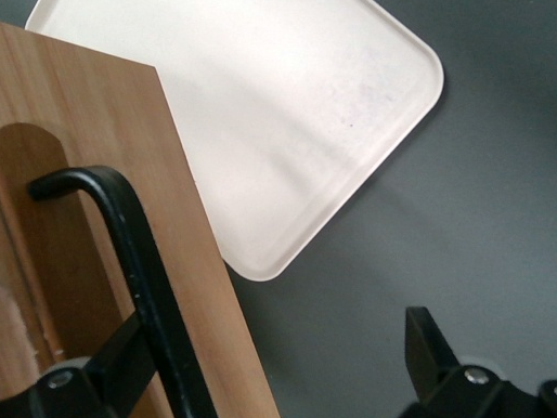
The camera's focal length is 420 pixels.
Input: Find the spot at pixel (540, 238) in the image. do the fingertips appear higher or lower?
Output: lower
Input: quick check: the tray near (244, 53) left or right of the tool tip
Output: left
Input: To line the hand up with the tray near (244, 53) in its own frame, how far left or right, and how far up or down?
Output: 4.8 centimeters to the left / 13.4 centimeters up
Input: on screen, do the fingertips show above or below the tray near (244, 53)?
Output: below
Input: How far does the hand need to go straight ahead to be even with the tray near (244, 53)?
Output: 25.6 centimeters
